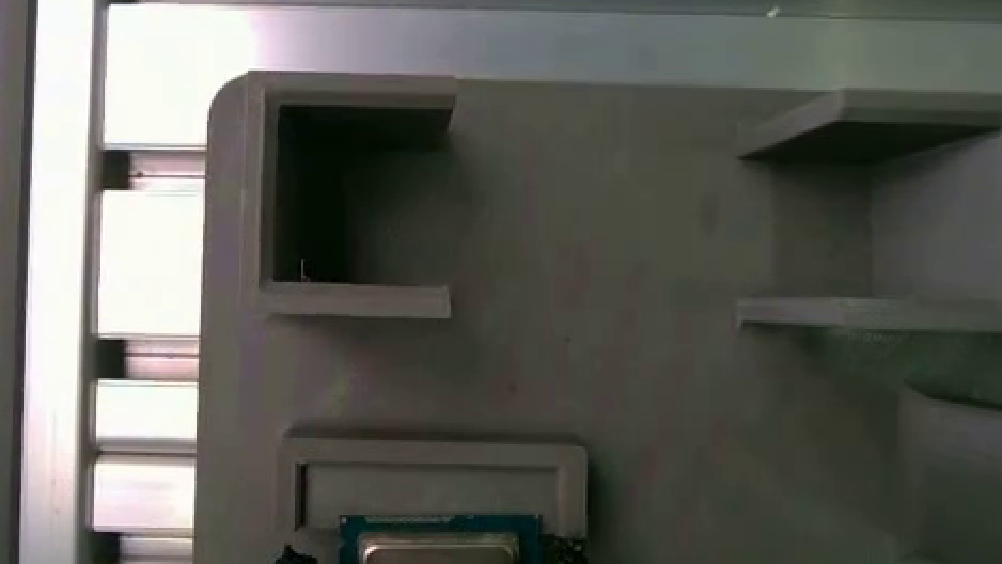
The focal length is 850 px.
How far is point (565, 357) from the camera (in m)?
0.170
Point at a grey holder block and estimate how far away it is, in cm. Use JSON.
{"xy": [909, 197], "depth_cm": 15.7}
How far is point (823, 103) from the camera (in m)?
0.139
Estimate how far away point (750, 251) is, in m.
0.170
